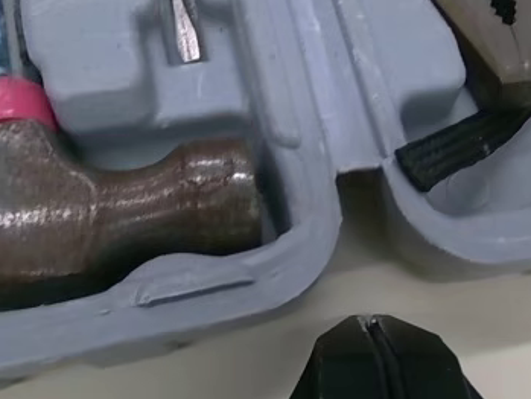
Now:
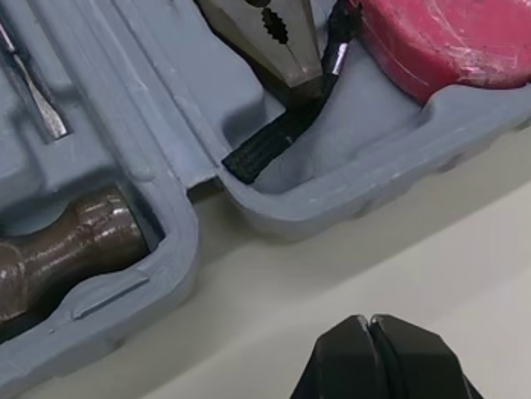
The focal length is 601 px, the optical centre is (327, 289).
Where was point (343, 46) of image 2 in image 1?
out of view
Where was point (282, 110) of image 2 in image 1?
[473, 110]
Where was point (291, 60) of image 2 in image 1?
[512, 48]
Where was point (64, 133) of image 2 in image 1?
[197, 58]
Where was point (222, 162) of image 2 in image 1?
[395, 152]
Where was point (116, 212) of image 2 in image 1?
[236, 176]
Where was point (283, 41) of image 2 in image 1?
[508, 22]
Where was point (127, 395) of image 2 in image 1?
out of view
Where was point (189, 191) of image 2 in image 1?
[339, 176]
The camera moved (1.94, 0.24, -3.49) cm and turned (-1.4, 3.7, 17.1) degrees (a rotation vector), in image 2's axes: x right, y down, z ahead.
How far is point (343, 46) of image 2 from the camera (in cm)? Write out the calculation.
Match in image 1: out of view, so can't triangulate
Depth ≈ 14.6 cm
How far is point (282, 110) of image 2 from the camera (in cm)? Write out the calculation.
Match in image 1: (473, 110)
Lens distortion: small
Without the rotation = (473, 110) rotated by (1.4, -3.7, -17.1) degrees = (373, 67)
Disparity in x = 373 − 282 = 91 px
Pixels from centre = 373 − 327 = 46 px
Depth = (focal length × move right − pixels from centre × move ahead) / disparity = (601 × 1.94 − 46 × (-3.49)) / 91 = (1165.94 − (-160.54)) / 91 = 1326.48 / 91 = 14.6 cm
